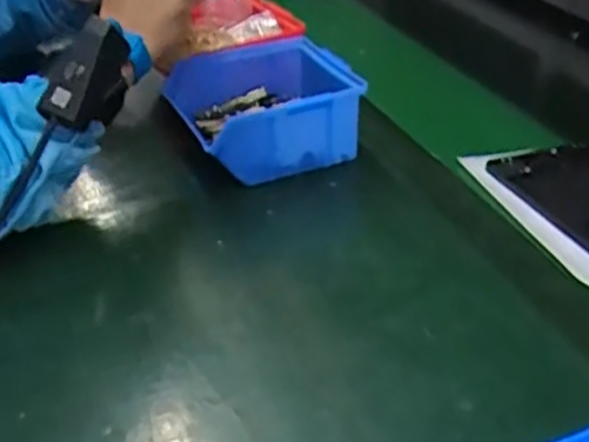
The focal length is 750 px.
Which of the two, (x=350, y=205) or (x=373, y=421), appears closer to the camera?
(x=373, y=421)

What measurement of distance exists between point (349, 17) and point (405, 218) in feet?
2.051

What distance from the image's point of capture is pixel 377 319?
0.450 m

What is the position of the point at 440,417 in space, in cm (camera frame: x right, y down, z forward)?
(7.5, 10.1, 38.4)

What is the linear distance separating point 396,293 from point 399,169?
160 mm

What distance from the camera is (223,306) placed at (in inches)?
18.43

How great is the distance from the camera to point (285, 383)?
39.8cm

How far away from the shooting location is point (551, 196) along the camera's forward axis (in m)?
0.564

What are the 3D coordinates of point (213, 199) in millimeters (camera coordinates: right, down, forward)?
(-60, -16, 550)

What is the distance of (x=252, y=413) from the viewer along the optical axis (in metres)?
0.381

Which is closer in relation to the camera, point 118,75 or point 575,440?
point 575,440

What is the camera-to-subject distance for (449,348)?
0.424 m

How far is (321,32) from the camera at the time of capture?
104.4 centimetres

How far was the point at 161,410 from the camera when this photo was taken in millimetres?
384

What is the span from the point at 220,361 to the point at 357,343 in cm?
8.2

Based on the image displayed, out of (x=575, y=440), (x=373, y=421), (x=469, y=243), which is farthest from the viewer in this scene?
(x=469, y=243)

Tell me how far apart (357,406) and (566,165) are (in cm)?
30.8

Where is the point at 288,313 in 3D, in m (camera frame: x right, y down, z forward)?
(-0.004, 0.057, 0.459)

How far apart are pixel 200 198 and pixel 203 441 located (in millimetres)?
230

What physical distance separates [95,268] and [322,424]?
7.99 inches

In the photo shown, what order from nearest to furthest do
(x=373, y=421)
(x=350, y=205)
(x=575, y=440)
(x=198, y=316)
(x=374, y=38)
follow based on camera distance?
(x=575, y=440), (x=373, y=421), (x=198, y=316), (x=350, y=205), (x=374, y=38)

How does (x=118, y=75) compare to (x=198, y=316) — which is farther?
(x=118, y=75)

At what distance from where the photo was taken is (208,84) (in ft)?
2.065
